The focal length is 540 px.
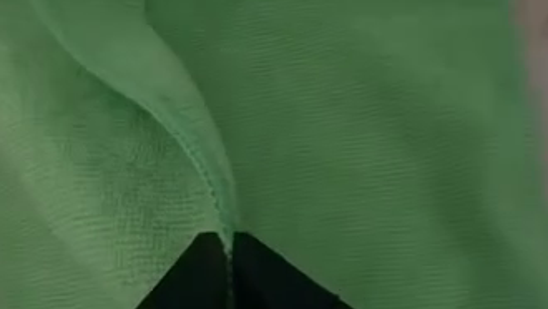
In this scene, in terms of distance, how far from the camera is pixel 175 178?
136 millimetres

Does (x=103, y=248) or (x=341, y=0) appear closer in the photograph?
(x=103, y=248)

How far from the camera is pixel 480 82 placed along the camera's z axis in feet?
0.708

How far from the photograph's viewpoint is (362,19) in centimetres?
22.3

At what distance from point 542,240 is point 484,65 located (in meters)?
0.067

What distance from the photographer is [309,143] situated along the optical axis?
214 millimetres

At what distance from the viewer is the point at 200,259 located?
8.8 centimetres

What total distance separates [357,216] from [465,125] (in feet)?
0.168

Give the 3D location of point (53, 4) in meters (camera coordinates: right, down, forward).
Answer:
(-0.070, -0.048, 0.164)

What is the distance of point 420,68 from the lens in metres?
0.216

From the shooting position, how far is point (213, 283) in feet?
0.261

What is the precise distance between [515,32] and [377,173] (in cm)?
7.6

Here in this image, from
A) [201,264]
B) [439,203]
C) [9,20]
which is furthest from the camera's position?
[439,203]

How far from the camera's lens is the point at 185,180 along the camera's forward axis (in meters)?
0.135

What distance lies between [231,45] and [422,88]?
7.6cm

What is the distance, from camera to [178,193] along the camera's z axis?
135mm

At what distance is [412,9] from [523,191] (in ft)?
0.262

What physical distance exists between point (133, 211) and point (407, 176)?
0.112 m

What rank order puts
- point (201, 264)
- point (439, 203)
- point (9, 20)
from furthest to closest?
point (439, 203) > point (9, 20) > point (201, 264)

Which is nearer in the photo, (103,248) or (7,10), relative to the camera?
(103,248)

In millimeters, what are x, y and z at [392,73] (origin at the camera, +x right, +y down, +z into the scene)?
(44, -31, 216)

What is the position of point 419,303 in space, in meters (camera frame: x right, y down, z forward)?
(0.050, 0.053, 0.199)

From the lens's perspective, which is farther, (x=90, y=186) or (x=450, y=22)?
(x=450, y=22)
